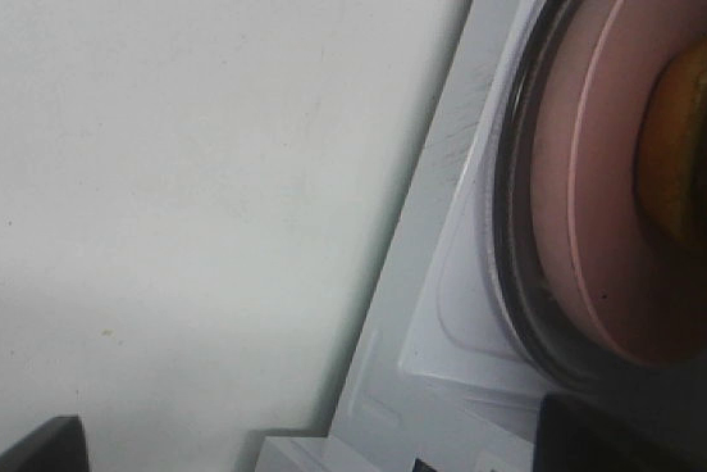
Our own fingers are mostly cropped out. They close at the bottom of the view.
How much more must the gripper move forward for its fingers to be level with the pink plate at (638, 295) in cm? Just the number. 19.4
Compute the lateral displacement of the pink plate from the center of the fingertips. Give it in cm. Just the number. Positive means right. 17.3
